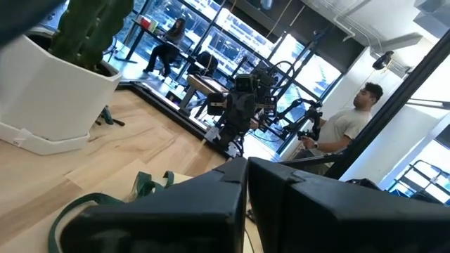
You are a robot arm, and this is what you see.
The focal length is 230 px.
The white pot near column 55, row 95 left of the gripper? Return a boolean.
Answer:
true
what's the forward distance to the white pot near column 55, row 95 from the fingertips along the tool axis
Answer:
Measured along the approach axis, the fingertips are short of the white pot near column 55, row 95 by 0.198 metres.
